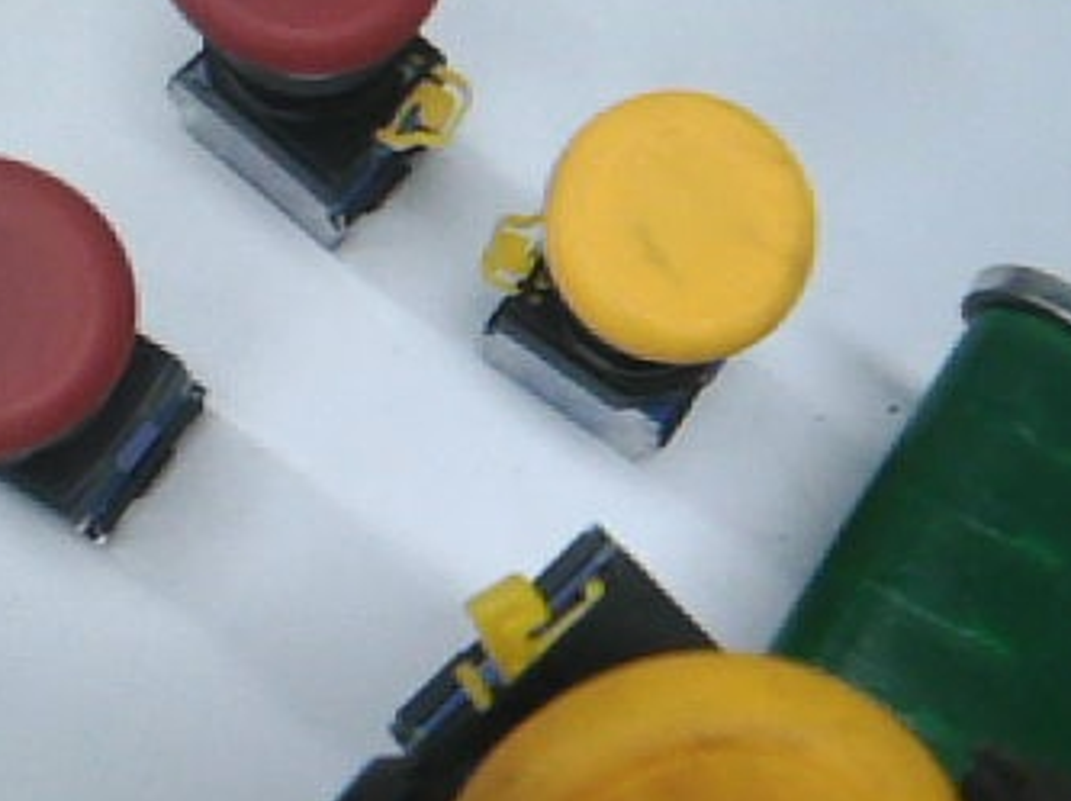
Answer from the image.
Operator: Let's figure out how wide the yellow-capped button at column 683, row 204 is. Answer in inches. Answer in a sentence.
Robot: To grasp the yellow-capped button at column 683, row 204, the gripper must open about 1.5 inches.
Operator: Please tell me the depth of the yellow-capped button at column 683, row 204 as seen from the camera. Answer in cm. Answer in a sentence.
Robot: Seen from the camera, the yellow-capped button at column 683, row 204 lies at a depth of 21.8 centimetres.
